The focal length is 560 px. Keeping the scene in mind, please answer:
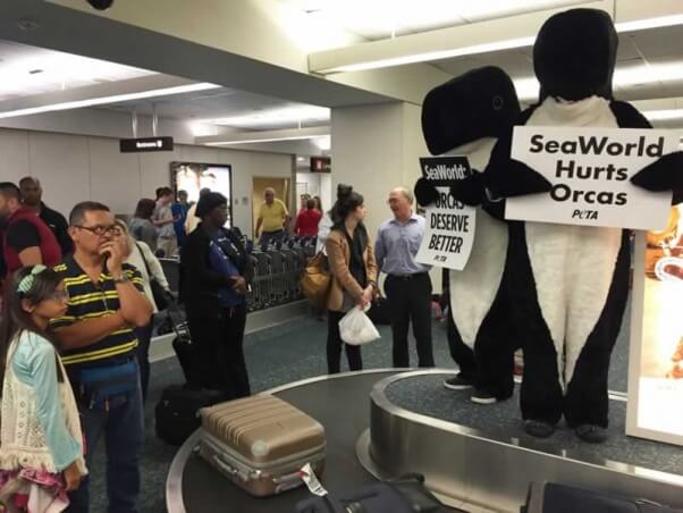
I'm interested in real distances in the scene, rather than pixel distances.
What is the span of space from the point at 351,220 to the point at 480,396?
6.70ft

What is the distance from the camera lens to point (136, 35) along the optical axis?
153 inches

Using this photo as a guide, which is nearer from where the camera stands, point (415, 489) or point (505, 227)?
point (415, 489)

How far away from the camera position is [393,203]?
3926 mm

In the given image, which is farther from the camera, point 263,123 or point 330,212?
point 263,123

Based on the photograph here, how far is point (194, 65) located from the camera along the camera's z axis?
477cm

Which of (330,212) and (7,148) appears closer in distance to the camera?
(330,212)

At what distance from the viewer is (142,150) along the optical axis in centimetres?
968

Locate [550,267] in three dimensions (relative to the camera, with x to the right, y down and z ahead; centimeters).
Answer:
(69, 4, 183)

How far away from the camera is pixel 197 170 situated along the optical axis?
1362 centimetres

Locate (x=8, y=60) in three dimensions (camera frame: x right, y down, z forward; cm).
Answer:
(-420, -247, 703)

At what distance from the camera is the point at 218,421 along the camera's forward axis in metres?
2.10

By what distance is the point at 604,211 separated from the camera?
172 centimetres

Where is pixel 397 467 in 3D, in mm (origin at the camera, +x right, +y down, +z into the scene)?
(204, 766, 2027)

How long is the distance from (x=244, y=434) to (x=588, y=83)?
1.63 metres

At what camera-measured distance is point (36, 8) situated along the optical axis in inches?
130

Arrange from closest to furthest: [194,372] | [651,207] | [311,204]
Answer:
[651,207]
[194,372]
[311,204]

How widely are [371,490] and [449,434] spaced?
384 millimetres

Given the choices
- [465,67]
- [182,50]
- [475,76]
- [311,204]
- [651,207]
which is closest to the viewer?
[651,207]

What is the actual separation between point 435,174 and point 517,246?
0.47m

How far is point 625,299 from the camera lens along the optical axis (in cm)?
185

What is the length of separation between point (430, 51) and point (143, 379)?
132 inches

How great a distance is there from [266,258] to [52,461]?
505cm
